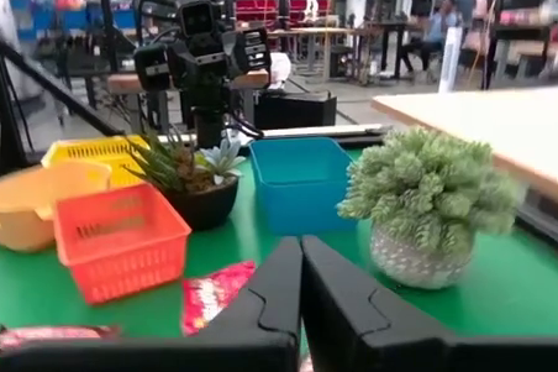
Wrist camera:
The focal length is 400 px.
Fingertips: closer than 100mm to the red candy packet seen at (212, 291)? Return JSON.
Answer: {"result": false}
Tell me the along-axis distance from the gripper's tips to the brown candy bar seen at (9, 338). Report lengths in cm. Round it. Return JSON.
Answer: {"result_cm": 15}
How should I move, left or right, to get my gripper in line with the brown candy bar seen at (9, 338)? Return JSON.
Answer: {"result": "left"}
